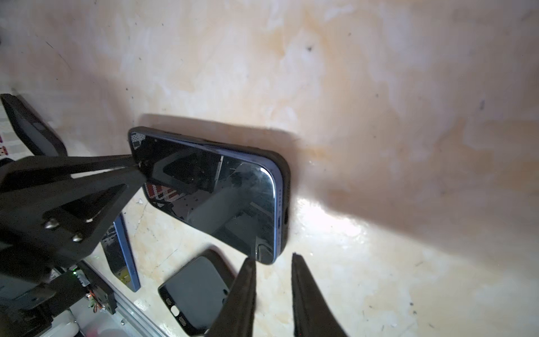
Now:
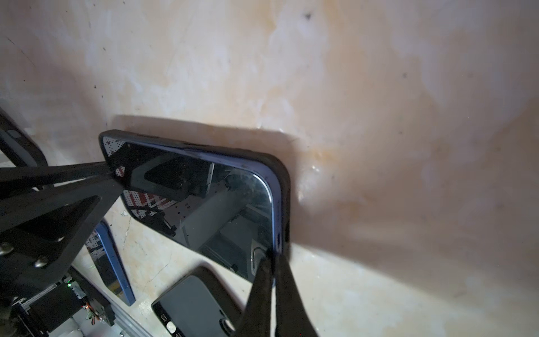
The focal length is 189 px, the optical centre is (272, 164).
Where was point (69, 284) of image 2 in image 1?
[74, 272]
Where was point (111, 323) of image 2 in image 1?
[113, 312]
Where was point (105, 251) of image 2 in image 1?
[118, 238]
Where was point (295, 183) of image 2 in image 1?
[295, 175]
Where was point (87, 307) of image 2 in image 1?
[89, 295]
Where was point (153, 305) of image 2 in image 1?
[159, 289]
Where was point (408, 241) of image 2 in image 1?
[381, 221]
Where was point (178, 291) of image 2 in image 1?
[185, 273]
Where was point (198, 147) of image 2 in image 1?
[216, 143]
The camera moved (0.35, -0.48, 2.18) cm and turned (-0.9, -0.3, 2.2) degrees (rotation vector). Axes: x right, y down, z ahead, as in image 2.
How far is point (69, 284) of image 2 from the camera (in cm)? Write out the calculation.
Same point in image 1: (74, 272)
Lens distortion: small, but non-square pixels can throw off triangulation
Estimated depth ≈ 37.0 cm
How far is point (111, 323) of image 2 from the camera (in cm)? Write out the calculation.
Same point in image 1: (113, 312)
Lens distortion: small, but non-square pixels can throw off triangulation
Estimated depth ≈ 37.7 cm
